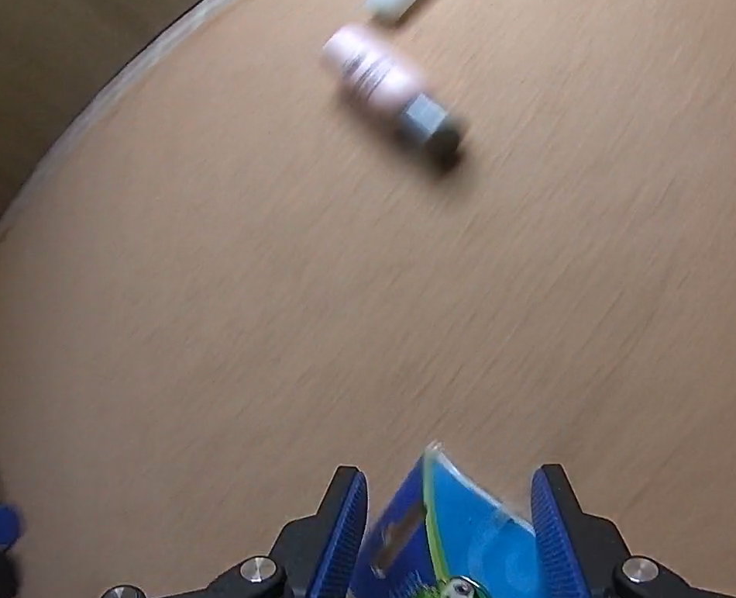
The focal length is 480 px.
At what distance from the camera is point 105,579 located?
23.5 cm

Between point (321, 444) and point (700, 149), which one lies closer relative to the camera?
point (700, 149)

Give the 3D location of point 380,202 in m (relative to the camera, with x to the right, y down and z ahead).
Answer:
(0.004, -0.034, 0.167)

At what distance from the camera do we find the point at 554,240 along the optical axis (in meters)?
0.131

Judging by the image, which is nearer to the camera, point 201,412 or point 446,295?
point 446,295

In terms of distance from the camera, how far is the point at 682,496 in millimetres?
96

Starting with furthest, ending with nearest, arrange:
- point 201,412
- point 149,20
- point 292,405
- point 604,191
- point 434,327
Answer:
point 149,20 → point 201,412 → point 292,405 → point 434,327 → point 604,191

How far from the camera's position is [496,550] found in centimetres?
11.4

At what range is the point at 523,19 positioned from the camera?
153mm

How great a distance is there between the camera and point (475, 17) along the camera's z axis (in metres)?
0.165

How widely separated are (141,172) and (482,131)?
8.95 inches

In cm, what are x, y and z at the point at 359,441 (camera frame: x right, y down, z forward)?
(-0.4, 4.6, 15.2)

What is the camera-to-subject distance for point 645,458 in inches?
4.09

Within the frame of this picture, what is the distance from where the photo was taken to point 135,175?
28.4 cm

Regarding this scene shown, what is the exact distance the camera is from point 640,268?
0.379 feet

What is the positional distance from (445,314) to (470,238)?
0.082 ft

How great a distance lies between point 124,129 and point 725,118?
0.371m

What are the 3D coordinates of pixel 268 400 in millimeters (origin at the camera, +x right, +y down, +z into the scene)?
(-39, 38, 177)

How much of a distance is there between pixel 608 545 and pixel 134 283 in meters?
0.261

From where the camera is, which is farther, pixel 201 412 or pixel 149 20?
pixel 149 20

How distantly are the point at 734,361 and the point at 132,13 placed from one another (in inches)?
17.93

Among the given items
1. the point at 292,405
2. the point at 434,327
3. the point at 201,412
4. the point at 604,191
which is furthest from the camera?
the point at 201,412

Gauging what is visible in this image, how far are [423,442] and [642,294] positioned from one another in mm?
78
